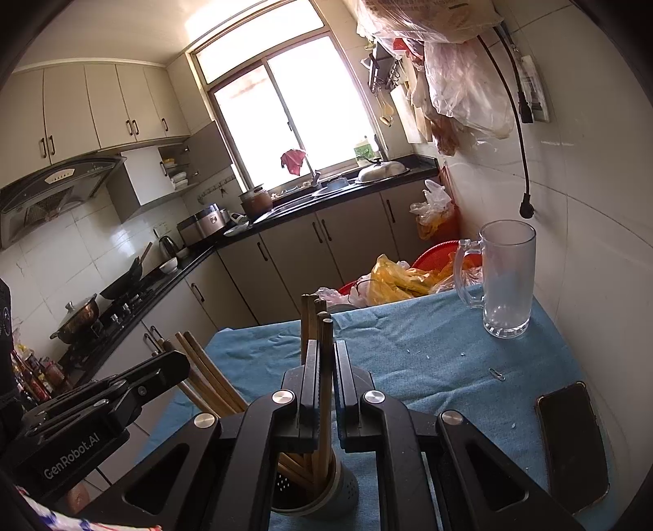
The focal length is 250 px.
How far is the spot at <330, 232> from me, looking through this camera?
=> Approx. 139.3 centimetres.
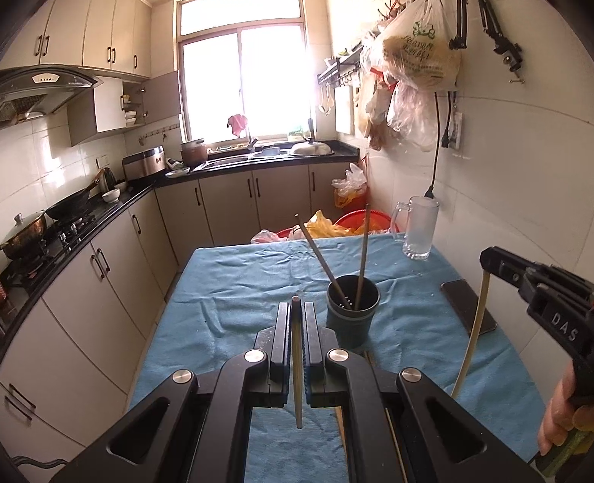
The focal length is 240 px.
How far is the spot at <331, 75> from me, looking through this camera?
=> Approx. 131.4 centimetres.
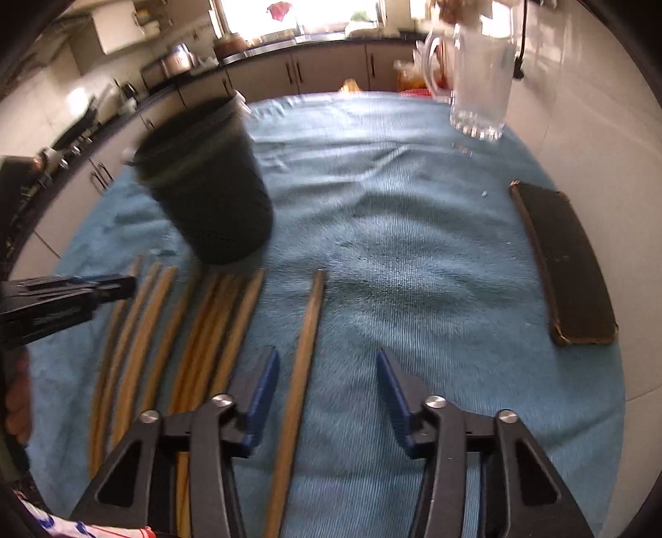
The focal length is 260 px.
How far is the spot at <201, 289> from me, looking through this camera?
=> Approx. 16.9 centimetres.
